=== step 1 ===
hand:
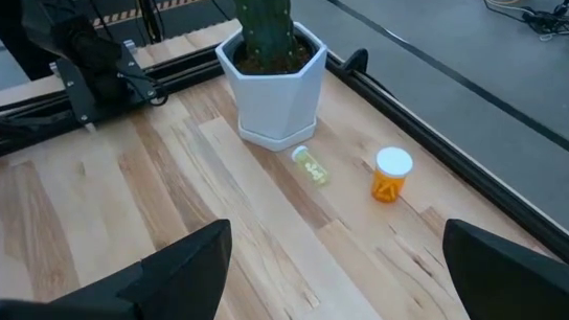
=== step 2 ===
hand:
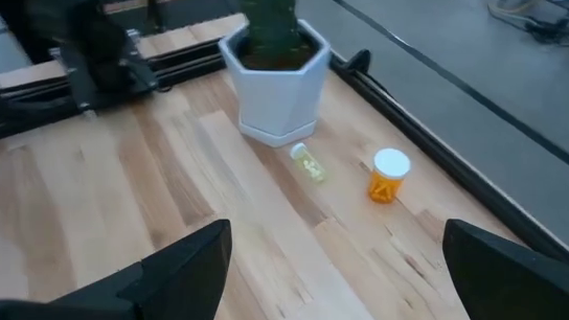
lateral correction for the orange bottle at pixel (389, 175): right
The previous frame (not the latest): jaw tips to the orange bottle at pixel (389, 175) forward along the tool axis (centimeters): 29.4
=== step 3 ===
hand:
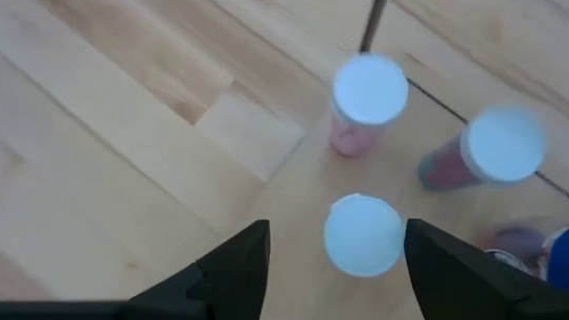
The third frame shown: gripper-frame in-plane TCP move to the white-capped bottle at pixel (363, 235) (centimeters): right: 0.7 and down: 0.1
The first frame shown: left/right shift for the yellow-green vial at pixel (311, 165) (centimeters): left: 0.8
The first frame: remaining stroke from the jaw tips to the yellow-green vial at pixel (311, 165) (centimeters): 37.8
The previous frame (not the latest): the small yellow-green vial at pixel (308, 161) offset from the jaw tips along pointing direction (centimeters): 38.5
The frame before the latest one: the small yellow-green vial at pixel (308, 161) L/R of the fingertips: left
